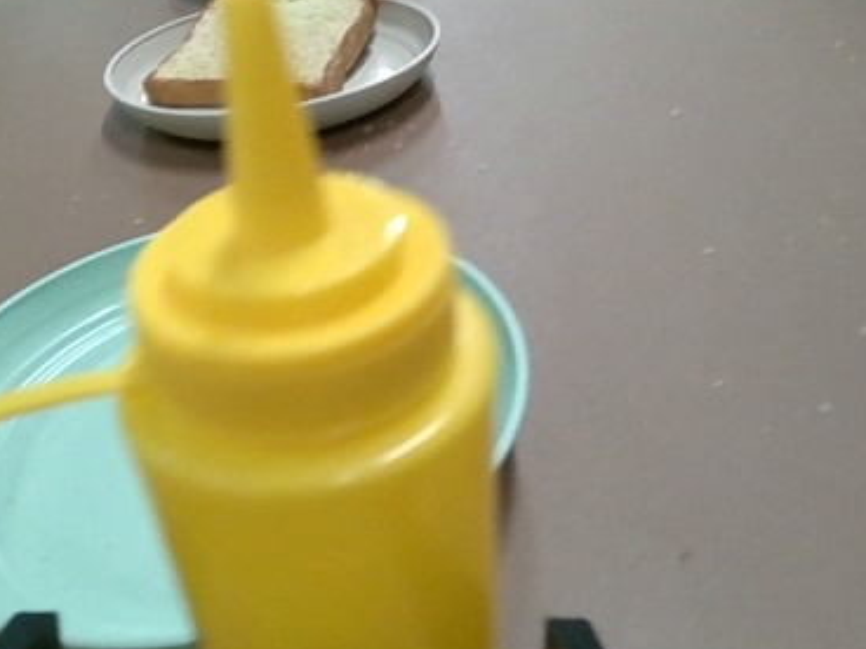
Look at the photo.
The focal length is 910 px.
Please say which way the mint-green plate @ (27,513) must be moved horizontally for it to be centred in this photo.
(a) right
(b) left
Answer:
a
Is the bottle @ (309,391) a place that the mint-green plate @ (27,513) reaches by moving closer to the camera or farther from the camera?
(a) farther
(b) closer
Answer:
b
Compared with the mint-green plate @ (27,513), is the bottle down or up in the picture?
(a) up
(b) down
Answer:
a
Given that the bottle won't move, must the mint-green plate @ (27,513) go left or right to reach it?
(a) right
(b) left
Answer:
a
